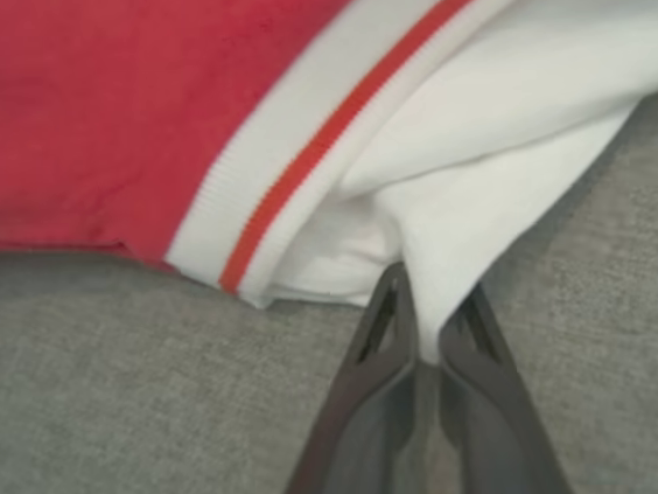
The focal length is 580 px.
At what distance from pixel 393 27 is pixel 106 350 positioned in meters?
0.083

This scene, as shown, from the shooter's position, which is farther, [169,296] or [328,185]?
[169,296]

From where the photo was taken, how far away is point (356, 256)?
0.102 metres

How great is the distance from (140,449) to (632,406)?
8.7 cm

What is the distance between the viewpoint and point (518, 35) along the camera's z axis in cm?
9.0

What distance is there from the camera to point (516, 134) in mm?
92

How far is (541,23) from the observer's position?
8.8 cm

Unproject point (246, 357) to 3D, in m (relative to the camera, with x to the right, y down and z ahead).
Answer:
(-0.015, 0.021, 0.111)

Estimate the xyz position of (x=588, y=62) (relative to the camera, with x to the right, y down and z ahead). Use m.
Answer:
(0.042, -0.030, 0.088)

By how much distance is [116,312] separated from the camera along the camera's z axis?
0.124 metres

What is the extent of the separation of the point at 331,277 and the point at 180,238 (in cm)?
2.6

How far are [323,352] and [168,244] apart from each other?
0.033 m

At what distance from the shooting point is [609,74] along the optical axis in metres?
0.088

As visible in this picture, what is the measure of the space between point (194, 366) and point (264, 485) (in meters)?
0.026

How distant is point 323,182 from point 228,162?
16 millimetres

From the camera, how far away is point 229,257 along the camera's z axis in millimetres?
99

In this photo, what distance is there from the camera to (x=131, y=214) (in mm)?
104

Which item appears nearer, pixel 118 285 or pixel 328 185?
pixel 328 185

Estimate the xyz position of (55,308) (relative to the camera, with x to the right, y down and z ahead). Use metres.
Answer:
(-0.057, 0.013, 0.129)

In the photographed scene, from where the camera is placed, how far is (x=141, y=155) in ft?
0.334

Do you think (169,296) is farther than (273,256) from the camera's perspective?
Yes
